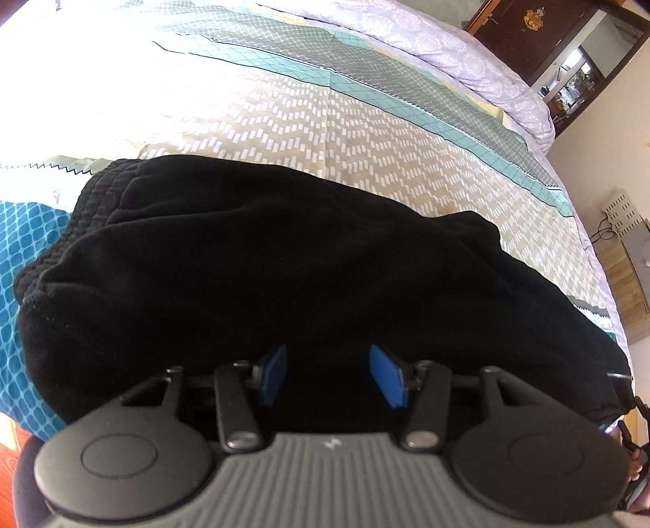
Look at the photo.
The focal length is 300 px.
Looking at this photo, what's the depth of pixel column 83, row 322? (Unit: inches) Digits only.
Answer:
4.3
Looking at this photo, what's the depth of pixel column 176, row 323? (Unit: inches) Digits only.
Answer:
5.5
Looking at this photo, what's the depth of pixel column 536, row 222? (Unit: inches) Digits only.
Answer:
20.3
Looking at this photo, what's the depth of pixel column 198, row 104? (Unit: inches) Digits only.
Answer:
10.9
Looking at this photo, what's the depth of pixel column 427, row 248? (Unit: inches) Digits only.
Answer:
10.0
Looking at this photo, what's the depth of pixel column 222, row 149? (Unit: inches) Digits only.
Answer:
10.1
